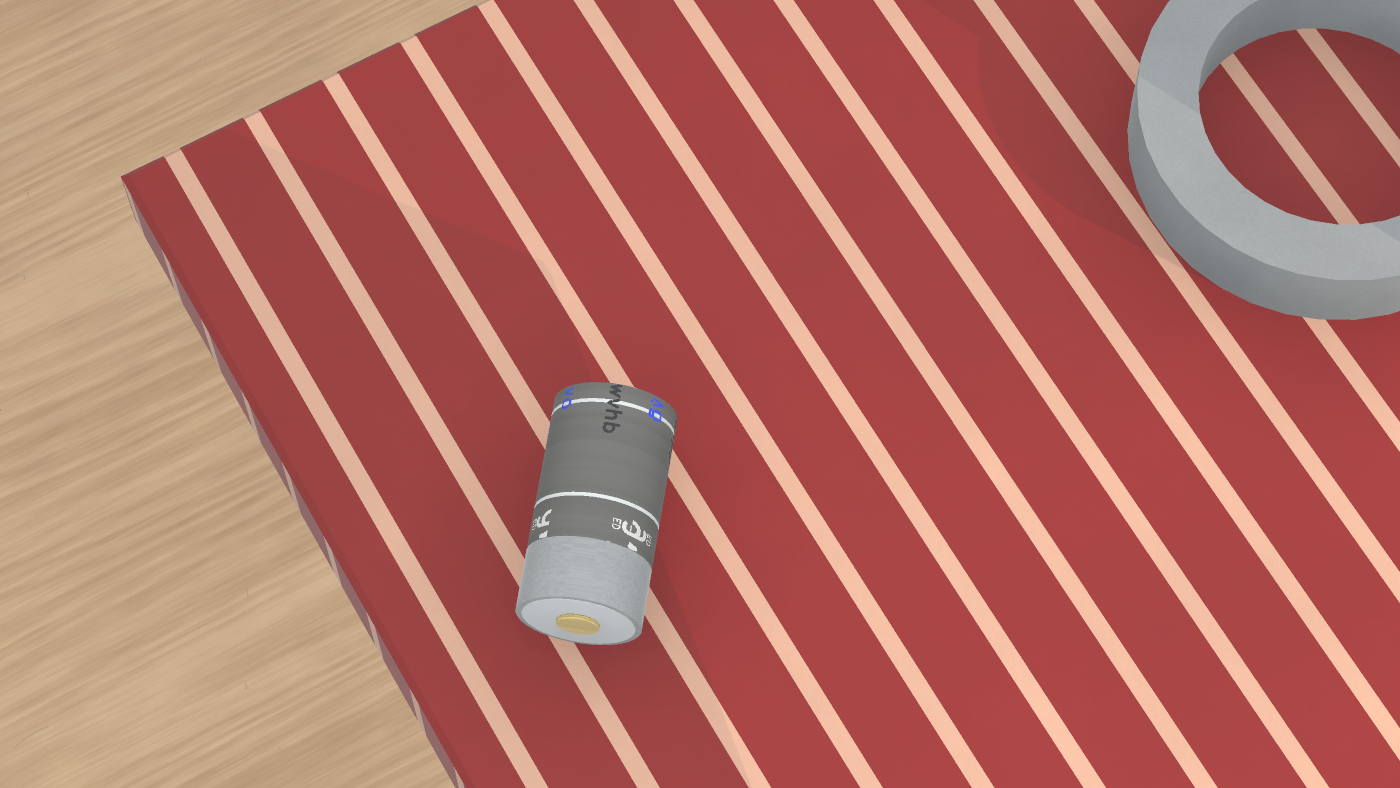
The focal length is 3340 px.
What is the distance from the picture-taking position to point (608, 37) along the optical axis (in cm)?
95.2

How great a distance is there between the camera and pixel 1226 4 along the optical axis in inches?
36.51

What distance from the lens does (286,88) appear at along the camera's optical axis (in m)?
1.758

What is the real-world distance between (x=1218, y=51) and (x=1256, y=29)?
0.016 meters

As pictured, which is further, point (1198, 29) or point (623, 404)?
point (1198, 29)

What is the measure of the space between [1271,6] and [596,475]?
0.240 metres

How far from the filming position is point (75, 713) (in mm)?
1612

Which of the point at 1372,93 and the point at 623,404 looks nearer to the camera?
the point at 623,404

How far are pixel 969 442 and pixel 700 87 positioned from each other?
0.132m

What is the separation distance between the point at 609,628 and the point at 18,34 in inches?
39.58

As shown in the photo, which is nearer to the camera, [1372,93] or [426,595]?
[426,595]

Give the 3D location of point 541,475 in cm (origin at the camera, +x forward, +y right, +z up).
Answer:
(87.2, -4.1, -2.1)

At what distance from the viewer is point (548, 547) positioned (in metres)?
0.854

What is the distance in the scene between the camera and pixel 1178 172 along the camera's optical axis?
0.905 metres

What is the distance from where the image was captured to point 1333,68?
94.6 centimetres

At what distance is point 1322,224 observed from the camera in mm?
898

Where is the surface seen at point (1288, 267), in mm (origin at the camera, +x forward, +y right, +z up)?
(893, 157, 34)

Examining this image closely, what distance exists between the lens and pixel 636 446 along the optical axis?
2.836 ft

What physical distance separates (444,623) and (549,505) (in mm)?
46

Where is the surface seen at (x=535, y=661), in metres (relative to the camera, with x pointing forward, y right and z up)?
(0.872, -0.043, -0.070)

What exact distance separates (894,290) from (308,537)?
2.556ft
